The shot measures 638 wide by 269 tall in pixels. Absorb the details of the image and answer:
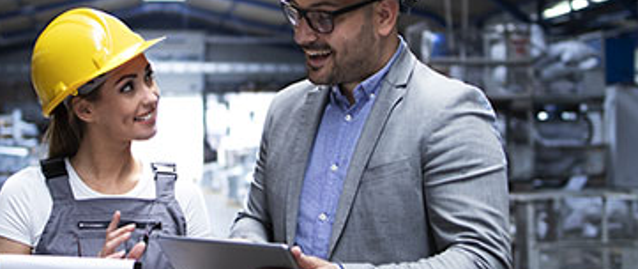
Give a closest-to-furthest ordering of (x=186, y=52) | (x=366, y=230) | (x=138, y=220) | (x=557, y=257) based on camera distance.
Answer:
(x=366, y=230)
(x=138, y=220)
(x=557, y=257)
(x=186, y=52)

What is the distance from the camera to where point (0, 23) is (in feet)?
74.6

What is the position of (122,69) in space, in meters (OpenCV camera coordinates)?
(-0.54, -0.18, 2.44)

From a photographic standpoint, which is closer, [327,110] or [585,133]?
[327,110]

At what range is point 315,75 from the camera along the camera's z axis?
2.01 metres

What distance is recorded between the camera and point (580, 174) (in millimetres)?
9211

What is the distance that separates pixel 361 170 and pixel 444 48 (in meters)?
7.38

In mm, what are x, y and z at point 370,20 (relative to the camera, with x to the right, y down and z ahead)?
(114, -255, 2011)

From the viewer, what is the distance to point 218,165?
22.7m

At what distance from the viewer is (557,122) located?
9.14 meters

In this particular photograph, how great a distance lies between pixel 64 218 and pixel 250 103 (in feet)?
62.2

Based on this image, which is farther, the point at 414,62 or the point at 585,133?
the point at 585,133

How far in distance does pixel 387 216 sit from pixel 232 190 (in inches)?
657

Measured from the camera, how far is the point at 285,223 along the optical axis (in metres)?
2.10

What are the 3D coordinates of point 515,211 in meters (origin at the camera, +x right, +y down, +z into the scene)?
(1.85, 0.72, 8.70)

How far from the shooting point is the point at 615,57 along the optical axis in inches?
414

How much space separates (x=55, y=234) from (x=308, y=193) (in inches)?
27.7

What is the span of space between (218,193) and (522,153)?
14.1 metres

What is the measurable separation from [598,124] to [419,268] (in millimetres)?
8017

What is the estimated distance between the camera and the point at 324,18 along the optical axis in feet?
6.53

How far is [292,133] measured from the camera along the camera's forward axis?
2.17 meters

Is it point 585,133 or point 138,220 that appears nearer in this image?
point 138,220

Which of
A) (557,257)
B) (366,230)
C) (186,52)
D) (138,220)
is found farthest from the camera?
(186,52)
